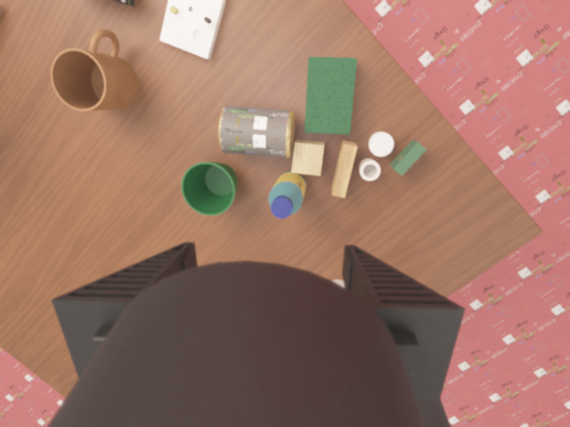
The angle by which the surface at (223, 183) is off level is 0 deg.
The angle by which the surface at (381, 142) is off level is 0 deg.
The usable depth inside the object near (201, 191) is 0.069 meters.
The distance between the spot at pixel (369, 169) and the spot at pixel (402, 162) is 0.057 meters.
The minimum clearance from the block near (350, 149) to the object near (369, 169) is 0.014 meters.
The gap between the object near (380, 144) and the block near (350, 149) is 0.021 meters.
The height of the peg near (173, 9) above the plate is 0.008 meters.
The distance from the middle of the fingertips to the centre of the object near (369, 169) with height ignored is 0.100 meters.
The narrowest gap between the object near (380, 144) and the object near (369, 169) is 0.008 meters.
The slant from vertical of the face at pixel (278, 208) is 90 deg.
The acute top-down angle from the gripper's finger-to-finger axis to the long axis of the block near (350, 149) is 80 deg.
